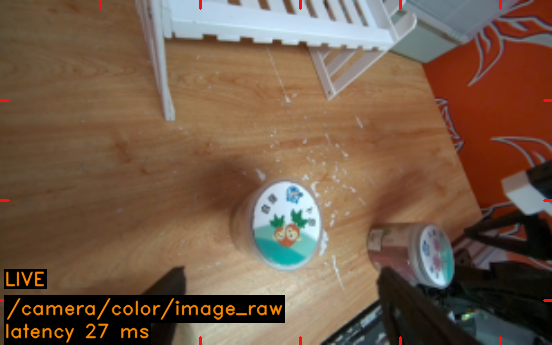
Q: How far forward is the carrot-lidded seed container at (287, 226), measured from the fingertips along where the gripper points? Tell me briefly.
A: Approximately 0.083 metres.
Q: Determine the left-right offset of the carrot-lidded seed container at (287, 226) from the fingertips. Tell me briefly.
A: Looks like 0.008 metres right.
